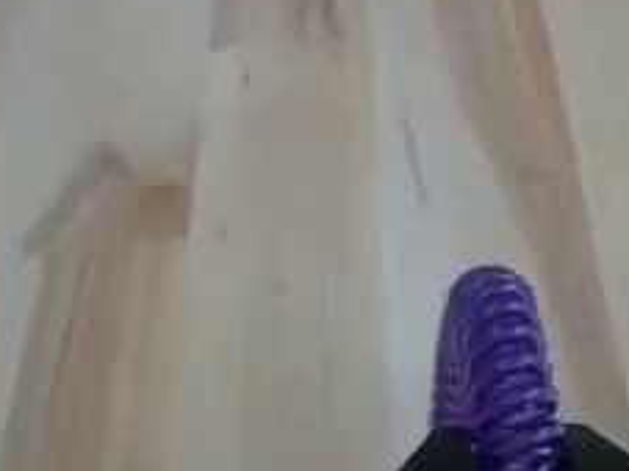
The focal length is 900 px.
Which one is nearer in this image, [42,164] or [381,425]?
[381,425]

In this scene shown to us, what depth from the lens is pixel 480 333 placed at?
0.109 metres

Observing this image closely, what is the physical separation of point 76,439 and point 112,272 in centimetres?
4.2

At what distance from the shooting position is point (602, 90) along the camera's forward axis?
220mm

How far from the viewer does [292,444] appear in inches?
6.94

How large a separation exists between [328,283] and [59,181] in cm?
7.9

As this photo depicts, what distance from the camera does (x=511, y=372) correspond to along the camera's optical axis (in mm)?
104

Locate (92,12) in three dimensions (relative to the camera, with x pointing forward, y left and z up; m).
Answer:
(0.279, 0.062, 0.063)

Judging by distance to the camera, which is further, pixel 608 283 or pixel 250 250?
pixel 250 250

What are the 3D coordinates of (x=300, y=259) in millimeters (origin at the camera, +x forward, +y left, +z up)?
(206, 2, -6)

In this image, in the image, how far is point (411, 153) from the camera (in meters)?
0.219

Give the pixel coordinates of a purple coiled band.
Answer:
[500,411]

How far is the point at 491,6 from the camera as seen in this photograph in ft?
0.814

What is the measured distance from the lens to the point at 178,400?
189 millimetres

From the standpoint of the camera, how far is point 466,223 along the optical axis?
0.664 ft

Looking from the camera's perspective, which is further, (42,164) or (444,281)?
(42,164)

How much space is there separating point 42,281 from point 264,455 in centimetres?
7.3
